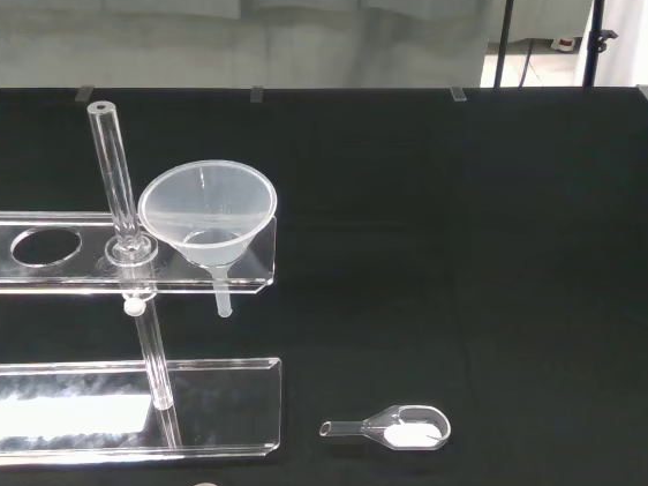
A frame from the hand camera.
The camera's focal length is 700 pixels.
Subtracting the depth of the point at 44,263 from that of the point at 370,137 gives 47 cm.
Subtracting the depth of the upright post at pixel 115,176 from that of the point at 641,51 gives 102 cm.
Subtracting the depth of the point at 236,246 from that of the point at 593,381 gives 18 cm.
Subtracting the depth of the point at 111,164 from that of the point at 204,62 gives 77 cm.
Between the point at 44,263 and the upright post at pixel 115,176, the distance is 9 cm.
